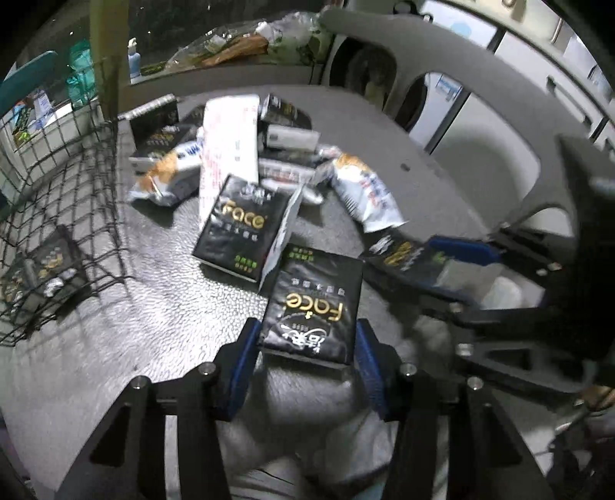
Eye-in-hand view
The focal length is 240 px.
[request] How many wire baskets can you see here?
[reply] One
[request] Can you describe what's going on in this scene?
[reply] A gripper with blue-tipped jaws is positioned around a small black pack on a grey table. More packs and shiny wrappers are piled behind it, with a black wire basket on the left. Another dark robotic arm or gripper reaches in from the right.
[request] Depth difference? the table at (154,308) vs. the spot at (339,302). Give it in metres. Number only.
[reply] 0.021
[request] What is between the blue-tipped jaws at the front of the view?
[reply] A black tissue pack with gold lettering
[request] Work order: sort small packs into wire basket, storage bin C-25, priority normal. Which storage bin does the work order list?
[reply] C-25
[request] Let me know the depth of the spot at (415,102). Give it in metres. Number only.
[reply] 0.491
